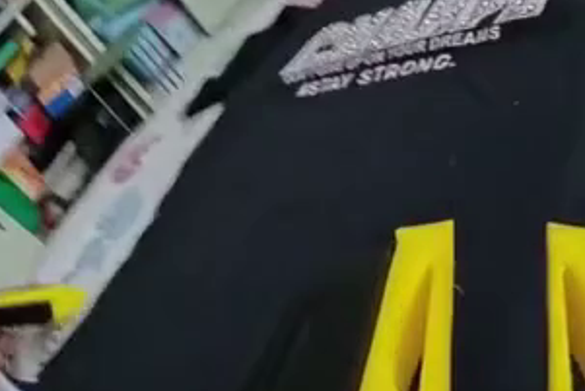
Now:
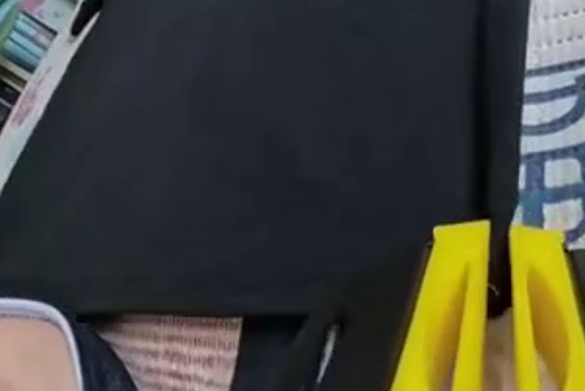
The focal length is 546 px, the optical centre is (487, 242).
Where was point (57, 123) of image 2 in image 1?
[154, 228]
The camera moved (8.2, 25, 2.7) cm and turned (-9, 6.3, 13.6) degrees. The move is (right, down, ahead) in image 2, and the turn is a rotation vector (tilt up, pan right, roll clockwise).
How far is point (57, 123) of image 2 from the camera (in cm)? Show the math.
Same point in image 1: (154, 228)
Lens distortion: too large to triangulate
Estimated depth ~ 95.3 cm
